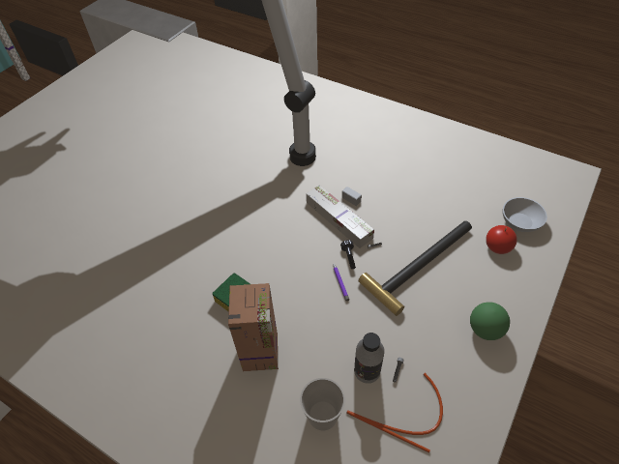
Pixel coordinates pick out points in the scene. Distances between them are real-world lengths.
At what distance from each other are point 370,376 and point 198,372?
33.0 cm

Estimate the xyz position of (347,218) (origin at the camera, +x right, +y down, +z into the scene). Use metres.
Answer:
(0.088, -0.030, 1.172)

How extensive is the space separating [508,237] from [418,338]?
0.30 meters

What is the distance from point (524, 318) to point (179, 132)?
1007mm

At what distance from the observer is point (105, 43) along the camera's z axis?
1.93m

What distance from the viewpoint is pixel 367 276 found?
42.49 inches

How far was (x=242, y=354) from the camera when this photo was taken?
92.4 centimetres

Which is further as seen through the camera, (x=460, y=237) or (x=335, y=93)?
(x=335, y=93)

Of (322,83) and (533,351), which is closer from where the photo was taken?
(533,351)

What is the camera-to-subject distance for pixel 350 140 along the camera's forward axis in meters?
1.39

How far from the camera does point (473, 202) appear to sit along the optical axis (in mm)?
1238

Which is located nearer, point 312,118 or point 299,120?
point 299,120

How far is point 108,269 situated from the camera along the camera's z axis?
114.4 centimetres

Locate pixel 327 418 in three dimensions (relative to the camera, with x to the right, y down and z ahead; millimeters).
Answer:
(32, 335, 917)

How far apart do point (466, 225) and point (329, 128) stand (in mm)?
490

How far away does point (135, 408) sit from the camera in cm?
94.2

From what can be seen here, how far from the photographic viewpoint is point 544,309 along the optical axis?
1.05 m

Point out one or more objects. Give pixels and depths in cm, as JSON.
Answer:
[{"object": "block", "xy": [351, 196], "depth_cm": 122.8}, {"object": "bowl", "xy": [524, 215], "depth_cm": 120.3}, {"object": "cup", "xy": [322, 402], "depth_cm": 93.5}, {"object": "bottle", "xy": [368, 359], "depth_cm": 88.8}]
